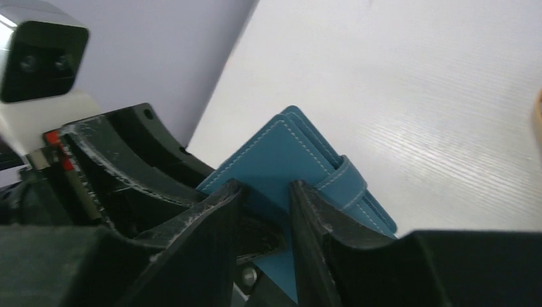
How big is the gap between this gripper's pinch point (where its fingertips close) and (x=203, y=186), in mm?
34

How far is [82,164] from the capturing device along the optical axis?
0.130m

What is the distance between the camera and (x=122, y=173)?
13.2 centimetres

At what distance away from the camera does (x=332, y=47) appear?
0.471m

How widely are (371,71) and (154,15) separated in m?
0.429

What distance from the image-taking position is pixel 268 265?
6.38 inches

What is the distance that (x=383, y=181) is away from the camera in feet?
1.236

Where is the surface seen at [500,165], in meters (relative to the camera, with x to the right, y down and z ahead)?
(0.259, 0.015, 0.304)

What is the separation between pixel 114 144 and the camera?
138 mm

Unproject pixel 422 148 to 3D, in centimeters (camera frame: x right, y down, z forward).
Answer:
(20.0, -0.5, 35.5)

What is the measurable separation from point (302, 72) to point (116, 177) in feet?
1.382

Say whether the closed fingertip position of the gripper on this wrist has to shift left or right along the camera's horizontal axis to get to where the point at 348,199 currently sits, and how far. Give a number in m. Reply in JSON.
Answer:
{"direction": "right", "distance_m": 0.042}

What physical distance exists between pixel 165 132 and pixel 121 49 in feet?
1.482

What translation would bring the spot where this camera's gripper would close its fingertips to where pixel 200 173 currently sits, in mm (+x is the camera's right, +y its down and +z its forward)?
(-40, -6, 20)

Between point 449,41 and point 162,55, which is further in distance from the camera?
point 162,55

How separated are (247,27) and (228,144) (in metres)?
0.273

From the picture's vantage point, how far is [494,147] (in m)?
0.311

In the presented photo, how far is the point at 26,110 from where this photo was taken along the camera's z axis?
0.436 ft

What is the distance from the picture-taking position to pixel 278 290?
17.44 inches

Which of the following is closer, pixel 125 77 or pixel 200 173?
pixel 200 173

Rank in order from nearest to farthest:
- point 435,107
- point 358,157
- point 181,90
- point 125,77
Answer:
point 435,107, point 358,157, point 125,77, point 181,90

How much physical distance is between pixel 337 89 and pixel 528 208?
0.914 feet

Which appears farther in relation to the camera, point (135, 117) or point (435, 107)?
point (435, 107)

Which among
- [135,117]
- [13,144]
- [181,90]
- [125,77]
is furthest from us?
[181,90]

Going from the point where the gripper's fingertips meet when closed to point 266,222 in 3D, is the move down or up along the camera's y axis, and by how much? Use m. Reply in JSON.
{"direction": "down", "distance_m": 0.020}

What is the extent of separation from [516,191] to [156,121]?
36.2 cm

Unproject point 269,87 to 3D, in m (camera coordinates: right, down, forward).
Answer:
(0.001, -0.127, 0.541)
